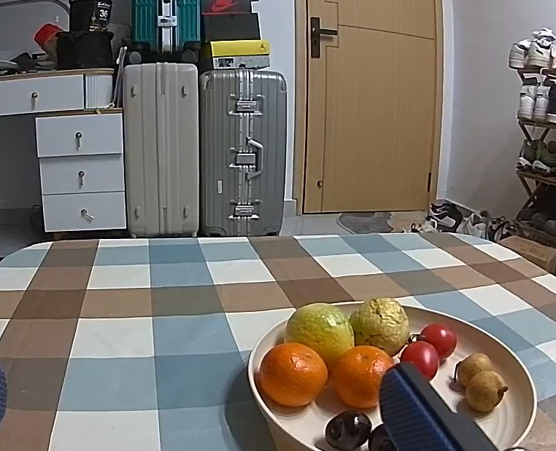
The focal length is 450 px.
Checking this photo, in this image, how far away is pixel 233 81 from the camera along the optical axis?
175.9 centimetres

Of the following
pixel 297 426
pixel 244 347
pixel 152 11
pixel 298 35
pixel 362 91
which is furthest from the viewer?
pixel 362 91

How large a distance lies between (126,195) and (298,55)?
1.271 metres

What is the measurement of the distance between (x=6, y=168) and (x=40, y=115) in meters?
0.611

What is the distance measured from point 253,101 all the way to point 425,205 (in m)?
1.621

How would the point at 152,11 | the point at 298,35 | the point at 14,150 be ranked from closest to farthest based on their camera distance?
the point at 152,11 → the point at 14,150 → the point at 298,35

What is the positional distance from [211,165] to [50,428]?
5.455 ft

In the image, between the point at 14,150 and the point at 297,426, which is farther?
the point at 14,150

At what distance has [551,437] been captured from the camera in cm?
25.6

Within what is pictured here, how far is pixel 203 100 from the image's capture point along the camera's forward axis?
1.783m

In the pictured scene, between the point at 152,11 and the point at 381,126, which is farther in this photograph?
the point at 381,126

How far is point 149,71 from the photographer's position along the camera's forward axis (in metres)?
1.664

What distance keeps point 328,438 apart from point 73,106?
173.9 cm

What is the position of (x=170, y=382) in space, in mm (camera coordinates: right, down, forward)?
(-76, 115, 307)

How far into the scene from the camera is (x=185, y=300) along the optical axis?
1.438ft

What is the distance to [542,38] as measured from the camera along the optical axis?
1613 millimetres

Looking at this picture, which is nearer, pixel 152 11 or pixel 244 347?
pixel 244 347

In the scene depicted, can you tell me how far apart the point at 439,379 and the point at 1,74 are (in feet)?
6.314

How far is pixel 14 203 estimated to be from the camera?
6.767 ft

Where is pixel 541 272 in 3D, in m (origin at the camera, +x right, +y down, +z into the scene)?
(0.389, 0.064, 0.570)

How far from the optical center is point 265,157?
1889mm

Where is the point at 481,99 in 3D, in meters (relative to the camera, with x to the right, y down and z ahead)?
(1.283, -0.758, 2.488)

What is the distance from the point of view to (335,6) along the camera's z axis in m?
2.376
